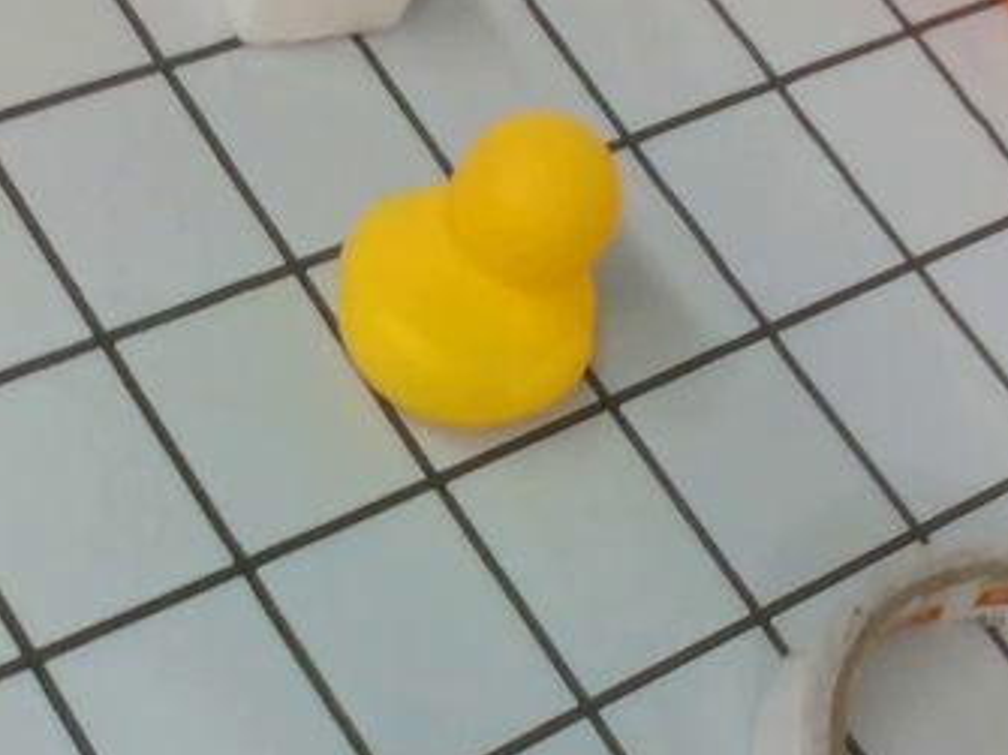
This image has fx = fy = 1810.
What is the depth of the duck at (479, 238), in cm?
30.6
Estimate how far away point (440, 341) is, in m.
0.31
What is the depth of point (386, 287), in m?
0.31
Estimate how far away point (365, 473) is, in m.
0.32
